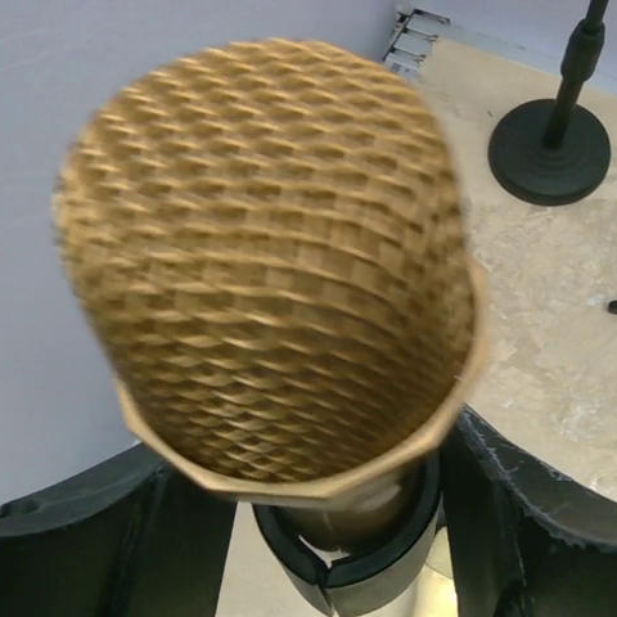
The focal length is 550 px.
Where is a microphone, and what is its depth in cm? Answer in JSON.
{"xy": [274, 275], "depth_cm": 6.1}
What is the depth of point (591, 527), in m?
0.065
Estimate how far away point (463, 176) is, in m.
0.518
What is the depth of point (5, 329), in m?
0.332
